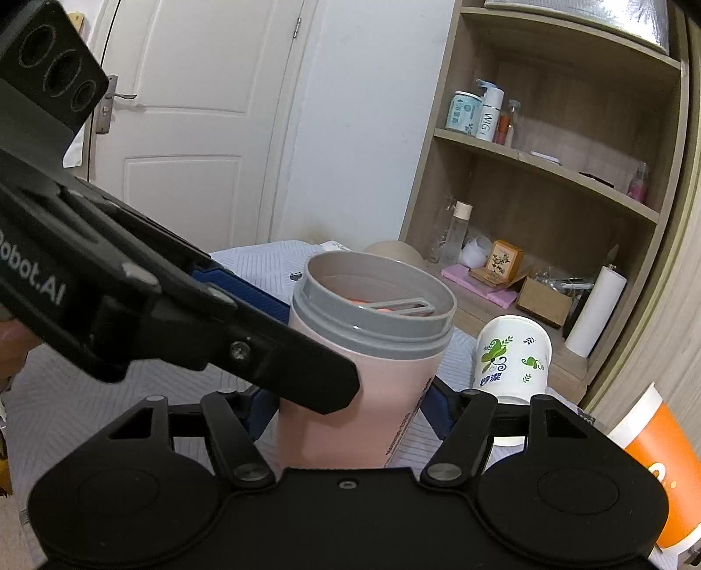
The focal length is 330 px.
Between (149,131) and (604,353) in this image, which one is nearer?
(604,353)

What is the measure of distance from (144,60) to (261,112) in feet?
1.818

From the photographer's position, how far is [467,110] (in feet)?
1.728

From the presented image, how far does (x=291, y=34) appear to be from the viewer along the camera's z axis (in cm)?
100.5

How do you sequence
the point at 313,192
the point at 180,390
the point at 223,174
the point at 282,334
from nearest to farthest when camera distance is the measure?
1. the point at 282,334
2. the point at 180,390
3. the point at 223,174
4. the point at 313,192

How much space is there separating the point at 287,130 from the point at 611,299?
1.337 m

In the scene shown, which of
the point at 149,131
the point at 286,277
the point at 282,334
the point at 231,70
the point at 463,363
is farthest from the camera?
the point at 231,70

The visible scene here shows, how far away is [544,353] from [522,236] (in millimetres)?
648

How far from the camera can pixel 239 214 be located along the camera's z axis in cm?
132.9

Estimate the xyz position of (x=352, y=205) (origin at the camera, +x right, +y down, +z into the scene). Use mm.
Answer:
(14, -376, 1213)

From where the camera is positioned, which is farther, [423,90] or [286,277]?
[423,90]

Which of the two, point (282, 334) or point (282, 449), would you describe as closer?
point (282, 334)

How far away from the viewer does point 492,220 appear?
788 mm

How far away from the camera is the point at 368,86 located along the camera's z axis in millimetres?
1016

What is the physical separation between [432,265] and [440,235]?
81mm

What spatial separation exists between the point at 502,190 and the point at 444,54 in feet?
1.270

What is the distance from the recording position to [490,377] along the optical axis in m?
0.201

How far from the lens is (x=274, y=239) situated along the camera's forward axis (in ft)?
5.039

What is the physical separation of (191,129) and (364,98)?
0.653 m

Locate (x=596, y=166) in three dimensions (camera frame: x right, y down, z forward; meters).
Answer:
(0.598, -0.331, 0.565)

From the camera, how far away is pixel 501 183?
29.28 inches

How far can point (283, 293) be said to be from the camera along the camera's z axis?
328 mm

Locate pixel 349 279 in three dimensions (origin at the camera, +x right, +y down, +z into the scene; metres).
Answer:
(0.001, -0.009, 0.130)
